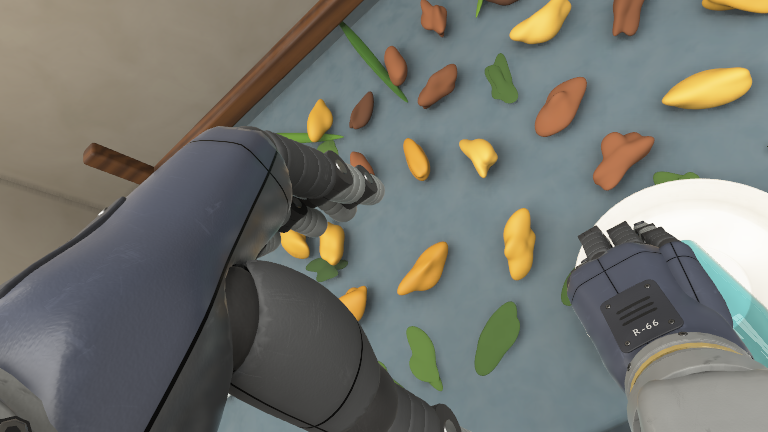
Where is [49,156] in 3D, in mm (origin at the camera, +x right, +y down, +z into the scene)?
(-1992, -354, 2870)

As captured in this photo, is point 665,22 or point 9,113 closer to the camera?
point 665,22

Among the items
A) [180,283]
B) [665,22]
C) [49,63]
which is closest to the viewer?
[180,283]

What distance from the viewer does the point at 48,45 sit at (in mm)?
2380

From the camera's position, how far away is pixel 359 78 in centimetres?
109.6

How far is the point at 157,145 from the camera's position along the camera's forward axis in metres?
3.059

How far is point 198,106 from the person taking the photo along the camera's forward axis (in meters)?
2.931

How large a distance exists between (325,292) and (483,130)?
0.788 metres

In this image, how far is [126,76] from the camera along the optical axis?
8.644ft

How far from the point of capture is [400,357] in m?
0.811

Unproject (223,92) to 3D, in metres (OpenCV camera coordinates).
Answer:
(-0.969, -0.746, 2.911)

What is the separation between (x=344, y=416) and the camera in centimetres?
11.1

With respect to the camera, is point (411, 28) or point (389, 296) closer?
point (389, 296)

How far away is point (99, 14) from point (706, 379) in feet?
9.280

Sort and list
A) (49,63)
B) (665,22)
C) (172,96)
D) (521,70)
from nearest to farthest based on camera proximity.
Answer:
(665,22) → (521,70) → (49,63) → (172,96)

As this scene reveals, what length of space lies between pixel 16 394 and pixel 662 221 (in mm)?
699

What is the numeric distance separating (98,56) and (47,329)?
9.670ft

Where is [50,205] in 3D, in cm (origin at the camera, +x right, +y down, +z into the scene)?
(-210.1, -6.6, 303.6)

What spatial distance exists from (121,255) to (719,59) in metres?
0.804

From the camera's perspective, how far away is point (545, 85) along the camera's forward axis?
81.1 cm

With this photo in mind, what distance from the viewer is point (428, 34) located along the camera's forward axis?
1.010m

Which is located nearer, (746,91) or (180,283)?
(180,283)

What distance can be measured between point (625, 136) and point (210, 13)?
2407 mm
